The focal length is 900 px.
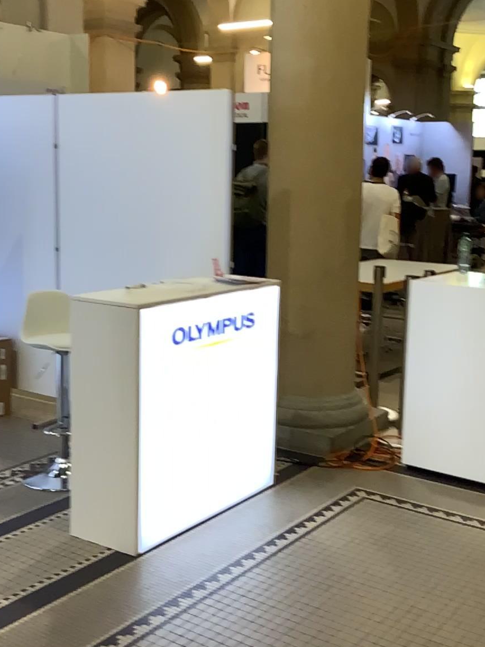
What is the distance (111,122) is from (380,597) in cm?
295

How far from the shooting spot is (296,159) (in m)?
4.82

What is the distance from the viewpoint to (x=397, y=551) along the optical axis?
145 inches

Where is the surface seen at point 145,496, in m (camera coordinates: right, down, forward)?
(-0.39, 0.69, 3.60)

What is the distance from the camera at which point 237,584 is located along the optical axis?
337cm

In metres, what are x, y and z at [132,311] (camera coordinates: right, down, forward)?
(-0.43, -0.05, 3.50)

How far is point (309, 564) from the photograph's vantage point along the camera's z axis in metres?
3.56

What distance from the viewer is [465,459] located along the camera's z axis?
4.46 meters

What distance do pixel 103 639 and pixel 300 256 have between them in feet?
8.35

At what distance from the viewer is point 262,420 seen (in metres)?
4.32

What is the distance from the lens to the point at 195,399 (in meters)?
3.86

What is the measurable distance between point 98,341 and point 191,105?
162 centimetres

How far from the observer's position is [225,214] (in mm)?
4687

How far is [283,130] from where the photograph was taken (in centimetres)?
481

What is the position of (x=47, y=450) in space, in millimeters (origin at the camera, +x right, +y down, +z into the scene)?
(-1039, 677, 4841)
